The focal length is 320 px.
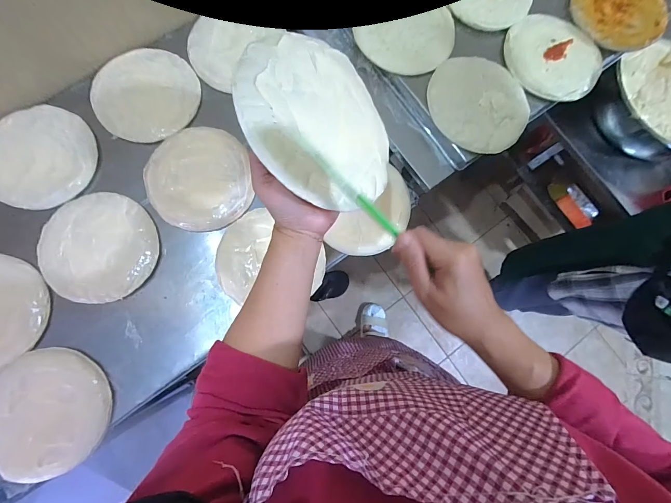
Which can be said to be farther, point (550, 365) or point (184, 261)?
point (184, 261)

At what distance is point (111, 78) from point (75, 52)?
75 millimetres

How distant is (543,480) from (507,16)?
2.728 ft

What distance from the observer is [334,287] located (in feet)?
4.267

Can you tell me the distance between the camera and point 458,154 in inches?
24.68

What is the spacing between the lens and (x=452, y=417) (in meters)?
0.212

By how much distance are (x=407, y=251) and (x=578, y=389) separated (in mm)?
179

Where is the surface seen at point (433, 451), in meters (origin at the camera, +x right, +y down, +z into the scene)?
(0.059, 0.120, 0.196)

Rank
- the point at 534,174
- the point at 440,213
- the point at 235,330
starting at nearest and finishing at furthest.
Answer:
the point at 235,330
the point at 534,174
the point at 440,213

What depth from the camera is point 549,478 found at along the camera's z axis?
17.3cm

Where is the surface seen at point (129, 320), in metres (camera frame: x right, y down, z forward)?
(-0.375, 0.125, 0.590)

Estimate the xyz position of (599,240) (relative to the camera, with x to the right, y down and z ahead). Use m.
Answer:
(0.636, -0.026, 0.780)

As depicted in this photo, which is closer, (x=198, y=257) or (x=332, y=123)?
(x=332, y=123)

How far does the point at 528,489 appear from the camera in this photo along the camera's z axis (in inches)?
6.57

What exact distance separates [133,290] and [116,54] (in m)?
0.489

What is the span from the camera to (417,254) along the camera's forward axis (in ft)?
0.967

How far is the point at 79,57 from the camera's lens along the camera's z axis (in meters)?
0.632

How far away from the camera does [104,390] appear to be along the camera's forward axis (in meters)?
0.559

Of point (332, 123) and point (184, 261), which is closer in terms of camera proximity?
point (332, 123)

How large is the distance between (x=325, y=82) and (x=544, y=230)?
1.276 meters

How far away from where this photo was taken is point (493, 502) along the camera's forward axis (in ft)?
0.547

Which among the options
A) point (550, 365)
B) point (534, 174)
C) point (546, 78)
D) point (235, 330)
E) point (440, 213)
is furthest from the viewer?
point (440, 213)

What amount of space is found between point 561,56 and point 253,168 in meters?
0.707
